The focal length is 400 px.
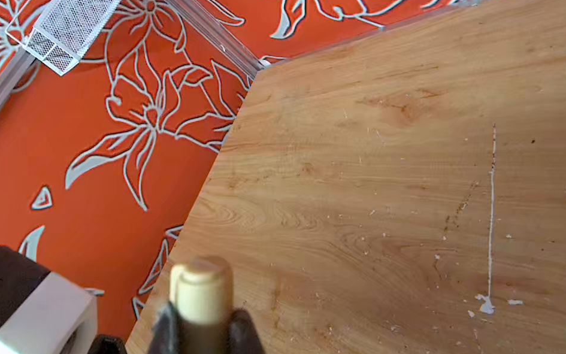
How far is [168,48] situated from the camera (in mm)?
837

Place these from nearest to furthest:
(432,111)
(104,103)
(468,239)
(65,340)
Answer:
(65,340)
(468,239)
(432,111)
(104,103)

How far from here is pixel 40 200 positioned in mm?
678

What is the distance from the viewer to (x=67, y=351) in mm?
140

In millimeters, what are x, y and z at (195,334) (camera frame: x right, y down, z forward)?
(-19, 30, 88)

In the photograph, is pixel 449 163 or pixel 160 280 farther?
pixel 160 280

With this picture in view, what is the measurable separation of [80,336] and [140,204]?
2.273 ft

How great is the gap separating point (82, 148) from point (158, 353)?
2.435 feet

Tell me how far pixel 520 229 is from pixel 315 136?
0.319 metres

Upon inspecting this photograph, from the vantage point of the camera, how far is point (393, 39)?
64.8cm

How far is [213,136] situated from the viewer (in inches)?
36.05

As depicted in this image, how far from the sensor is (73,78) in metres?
0.704

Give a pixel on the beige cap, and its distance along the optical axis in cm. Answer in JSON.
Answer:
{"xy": [201, 289], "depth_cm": 8.6}

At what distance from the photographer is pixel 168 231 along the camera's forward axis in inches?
33.36

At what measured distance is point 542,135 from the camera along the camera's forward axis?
1.414ft

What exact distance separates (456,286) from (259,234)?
295 mm

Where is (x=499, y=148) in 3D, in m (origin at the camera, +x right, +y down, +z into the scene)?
(0.210, -0.032, 0.453)

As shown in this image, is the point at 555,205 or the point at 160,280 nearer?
the point at 555,205
